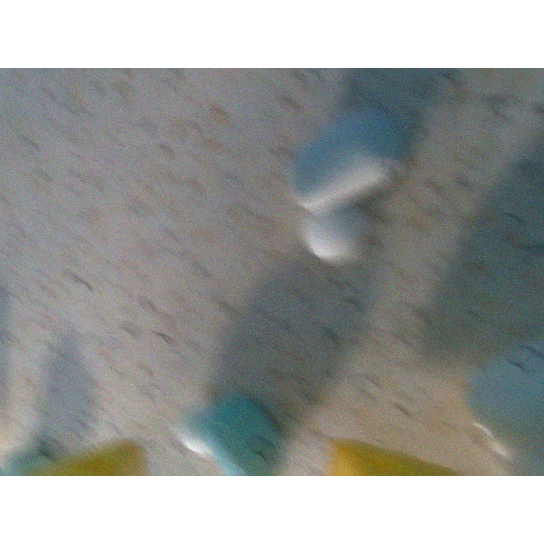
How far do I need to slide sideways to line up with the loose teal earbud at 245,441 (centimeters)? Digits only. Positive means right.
+0.2
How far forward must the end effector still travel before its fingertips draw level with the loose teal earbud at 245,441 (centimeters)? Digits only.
1.0
